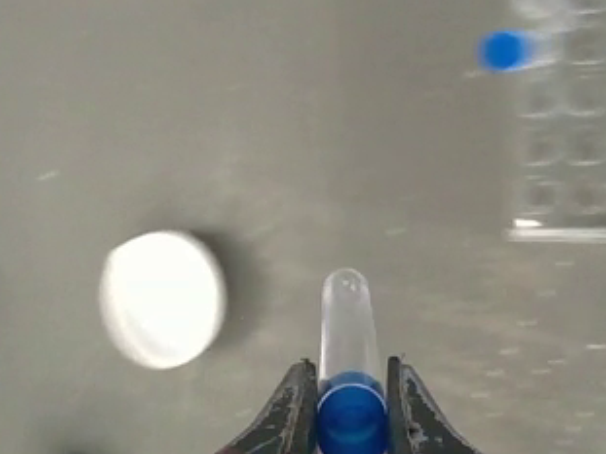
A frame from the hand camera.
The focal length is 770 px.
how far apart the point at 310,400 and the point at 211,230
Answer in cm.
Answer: about 27.3 cm
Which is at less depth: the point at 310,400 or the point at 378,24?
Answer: the point at 310,400
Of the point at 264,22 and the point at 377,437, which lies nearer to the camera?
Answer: the point at 377,437
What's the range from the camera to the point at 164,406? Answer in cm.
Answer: about 40.5 cm
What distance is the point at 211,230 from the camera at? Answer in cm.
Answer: about 39.1 cm
